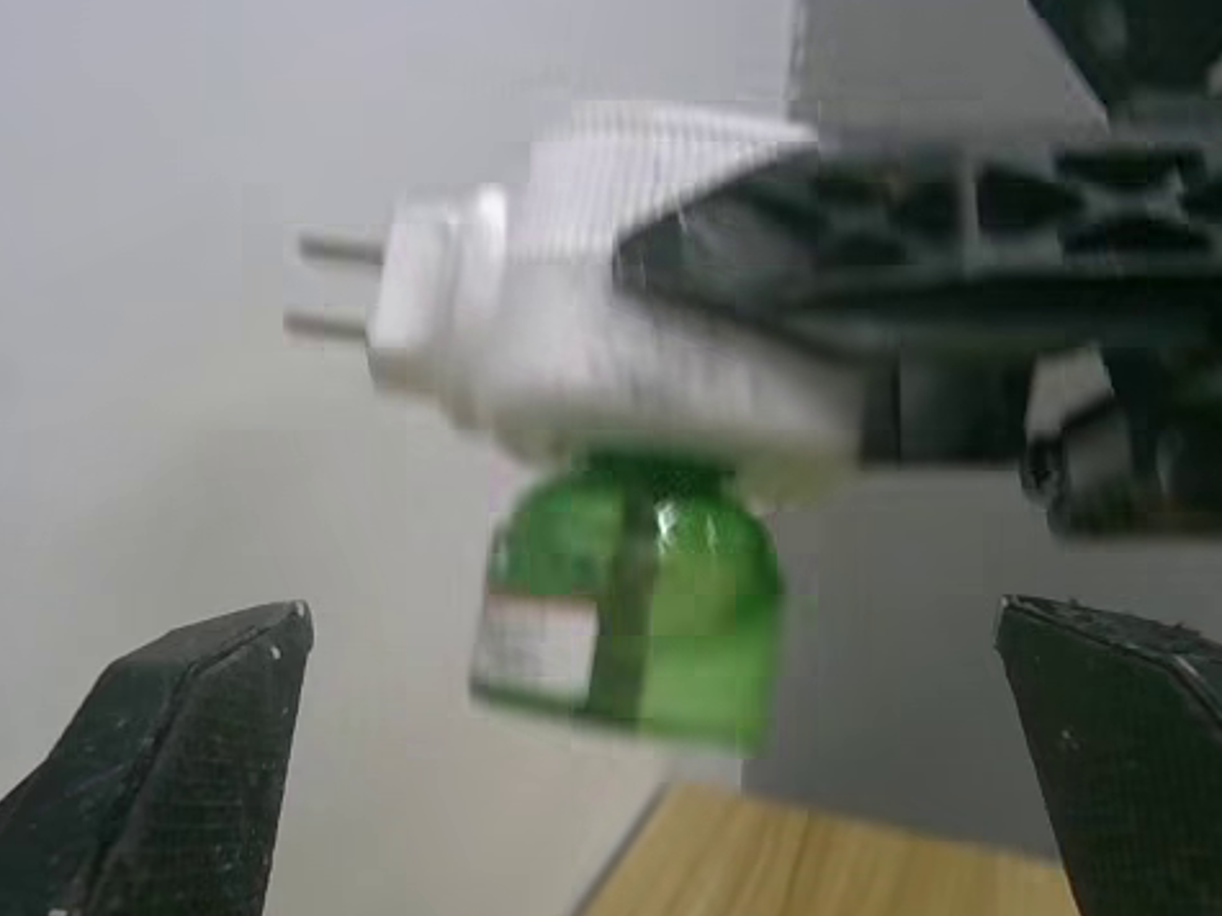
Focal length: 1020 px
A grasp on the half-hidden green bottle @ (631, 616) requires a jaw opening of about 3.7 cm.
